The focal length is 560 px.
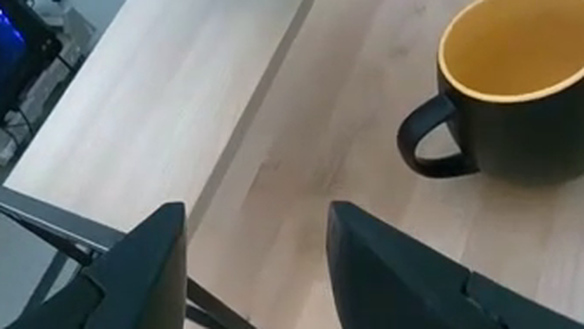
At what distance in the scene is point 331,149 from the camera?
0.489 m

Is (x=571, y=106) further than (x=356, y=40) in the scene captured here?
No

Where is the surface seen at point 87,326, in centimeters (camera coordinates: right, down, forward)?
(-2.2, 1.8, 6.0)

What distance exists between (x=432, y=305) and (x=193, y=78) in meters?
0.332

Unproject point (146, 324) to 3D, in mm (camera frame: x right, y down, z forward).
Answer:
(-18, 19, 67)

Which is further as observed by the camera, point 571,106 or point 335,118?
point 335,118

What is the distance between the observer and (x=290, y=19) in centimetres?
37.2

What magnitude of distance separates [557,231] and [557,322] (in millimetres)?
343

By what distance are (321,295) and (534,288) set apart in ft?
0.451

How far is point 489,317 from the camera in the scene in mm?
68

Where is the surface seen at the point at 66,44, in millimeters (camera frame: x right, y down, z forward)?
(-1003, -536, 2359)

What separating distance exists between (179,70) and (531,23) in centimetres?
22.8

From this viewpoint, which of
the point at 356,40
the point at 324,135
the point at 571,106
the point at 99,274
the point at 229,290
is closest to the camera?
the point at 99,274

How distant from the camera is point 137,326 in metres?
0.063

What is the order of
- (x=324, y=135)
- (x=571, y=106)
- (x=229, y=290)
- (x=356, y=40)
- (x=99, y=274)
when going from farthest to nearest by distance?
(x=356, y=40), (x=324, y=135), (x=229, y=290), (x=571, y=106), (x=99, y=274)

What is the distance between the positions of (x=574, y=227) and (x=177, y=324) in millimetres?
345

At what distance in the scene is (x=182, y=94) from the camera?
378mm

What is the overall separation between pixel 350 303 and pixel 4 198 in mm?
333

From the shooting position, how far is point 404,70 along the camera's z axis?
19.71 inches

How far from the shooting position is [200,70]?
384 mm

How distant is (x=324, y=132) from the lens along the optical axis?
0.501 m

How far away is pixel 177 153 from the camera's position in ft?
1.144

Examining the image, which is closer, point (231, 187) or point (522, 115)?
point (522, 115)
